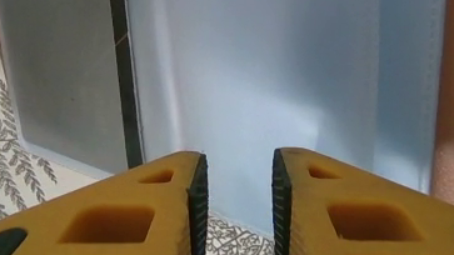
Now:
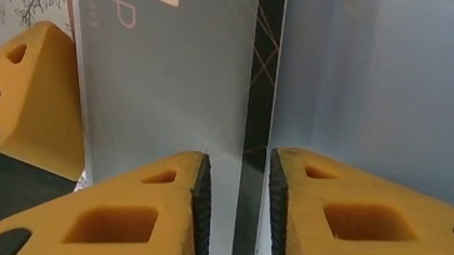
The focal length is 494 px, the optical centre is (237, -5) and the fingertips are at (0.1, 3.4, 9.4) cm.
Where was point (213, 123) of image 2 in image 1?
[92, 29]
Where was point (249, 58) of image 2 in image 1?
out of view
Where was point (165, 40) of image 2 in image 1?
out of view
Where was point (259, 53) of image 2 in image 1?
out of view
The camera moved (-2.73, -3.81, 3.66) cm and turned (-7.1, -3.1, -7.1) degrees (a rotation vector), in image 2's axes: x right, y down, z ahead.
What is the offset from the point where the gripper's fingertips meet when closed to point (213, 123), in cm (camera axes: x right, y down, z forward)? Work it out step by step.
In image 1: (92, 29)
Lens distortion: small
Without the rotation = (92, 29) rotated by (7.1, 3.1, 7.1) degrees = (121, -49)
Parallax in y = -49 − 123 = -172 px
Pixels from centre = -49 − (-5) = -44 px
Depth = (focal length × move down − pixels from centre × move ahead) ÷ parallax = (494 × (-3.81) − (-44) × 3.66) ÷ (-172) = (-1882.14 − (-161.04)) ÷ (-172) = -1721.1 ÷ (-172) = 10.0 cm
Right of the camera = (x − centre x) × depth ÷ focal length = (213 − 237) × 10.0 ÷ 494 = -0.5 cm
Down from the camera = (y − centre y) × depth ÷ focal length = (123 − (-5)) × 10.0 ÷ 494 = 2.6 cm
Offset = (right, down, depth) − fingertips = (-0.5, 2.6, 10.0) − (0.1, 3.4, 9.4) = (-0.6, -0.8, 0.6) cm
Would closing now pinch that exact spot? maybe
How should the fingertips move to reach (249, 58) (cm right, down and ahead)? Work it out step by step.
In image 1: out of view, so can't triangulate
Depth ≈ 9.6 cm
Right of the camera = (x − centre x) × depth ÷ focal length = (249 − 237) × 9.6 ÷ 494 = 0.2 cm
Down from the camera = (y − centre y) × depth ÷ focal length = (58 − (-5)) × 9.6 ÷ 494 = 1.2 cm
Offset = (right, down, depth) − fingertips = (0.2, 1.2, 9.6) − (0.1, 3.4, 9.4) = (0.1, -2.2, 0.2) cm
Would closing now pinch that exact spot? no
